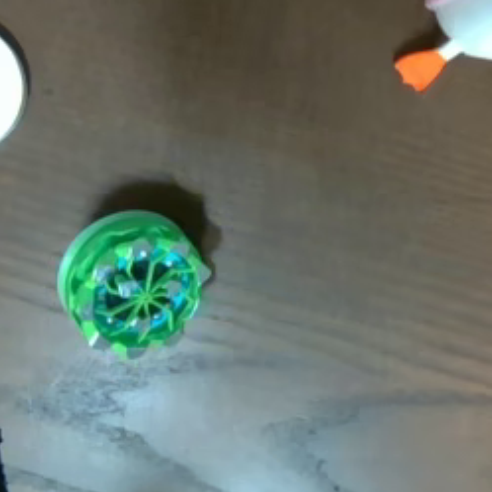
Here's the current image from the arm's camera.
Question: Give your best guess for how wide the green toy located at (135, 273) is. Use a full sentence.
Answer: From the image, the width of the green toy located at (135, 273) is estimated at 4.9 centimetres.

